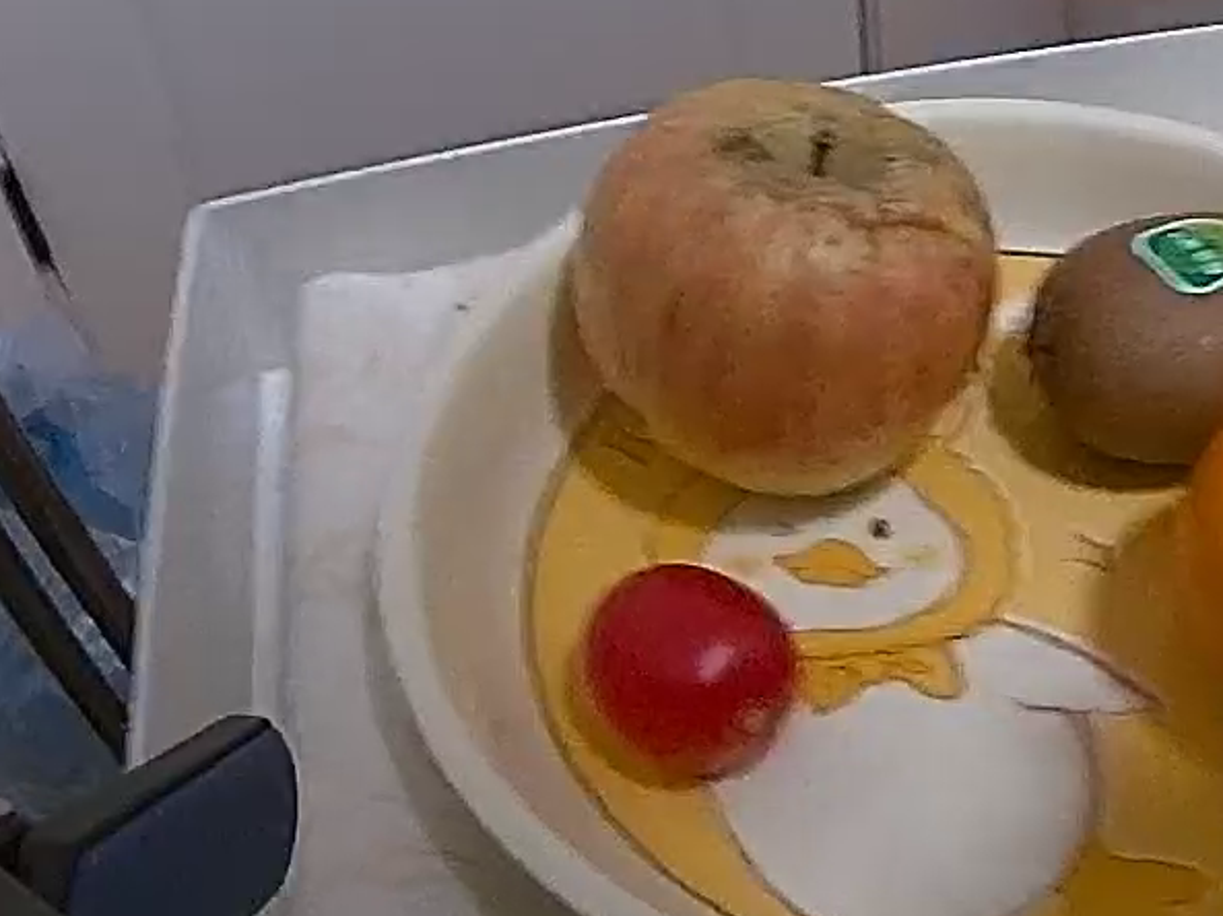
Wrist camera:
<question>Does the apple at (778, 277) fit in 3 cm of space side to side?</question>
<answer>No.</answer>
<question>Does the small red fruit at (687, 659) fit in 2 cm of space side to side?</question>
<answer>No.</answer>
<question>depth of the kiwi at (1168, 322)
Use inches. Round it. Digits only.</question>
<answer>10</answer>
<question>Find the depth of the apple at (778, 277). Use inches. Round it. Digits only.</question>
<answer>9</answer>
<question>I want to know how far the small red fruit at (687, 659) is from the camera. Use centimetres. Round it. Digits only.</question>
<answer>22</answer>
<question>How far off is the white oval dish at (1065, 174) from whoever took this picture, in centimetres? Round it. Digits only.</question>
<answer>31</answer>
